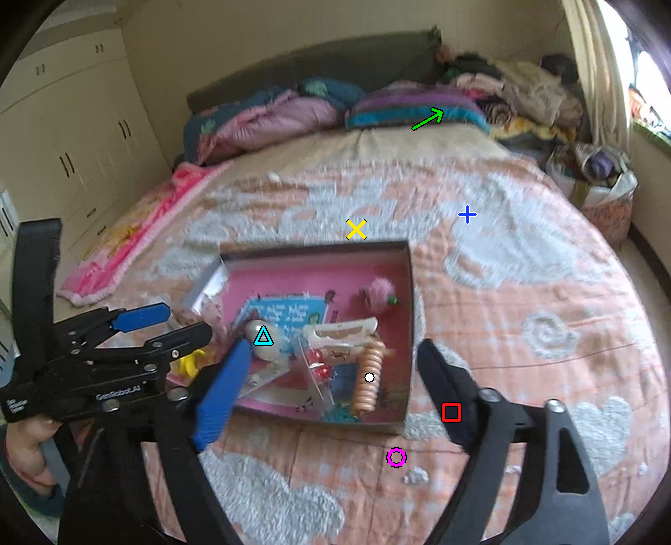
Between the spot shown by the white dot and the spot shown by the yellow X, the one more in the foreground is the spot shown by the white dot.
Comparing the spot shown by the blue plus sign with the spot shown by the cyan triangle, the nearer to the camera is the spot shown by the cyan triangle.
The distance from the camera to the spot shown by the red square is 6.9cm.
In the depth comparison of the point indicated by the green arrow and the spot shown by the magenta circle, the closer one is the spot shown by the magenta circle.
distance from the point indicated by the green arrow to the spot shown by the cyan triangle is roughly 107.4cm
